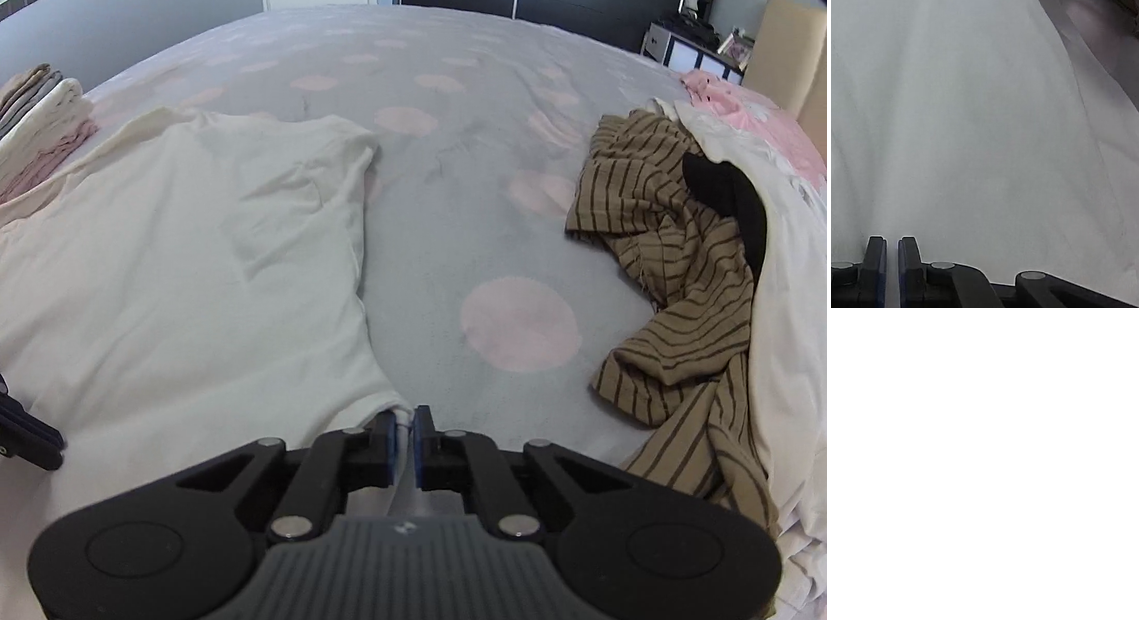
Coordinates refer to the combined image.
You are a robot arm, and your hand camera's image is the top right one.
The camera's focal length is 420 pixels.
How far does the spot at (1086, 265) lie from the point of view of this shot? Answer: Approximately 19.5cm.
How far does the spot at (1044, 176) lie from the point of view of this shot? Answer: Approximately 20.5cm.
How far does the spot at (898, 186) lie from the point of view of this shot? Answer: Approximately 17.2cm.
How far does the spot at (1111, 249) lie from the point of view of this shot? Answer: Approximately 20.5cm.
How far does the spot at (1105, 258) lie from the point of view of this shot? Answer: Approximately 20.1cm.
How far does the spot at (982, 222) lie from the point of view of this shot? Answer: Approximately 18.2cm.
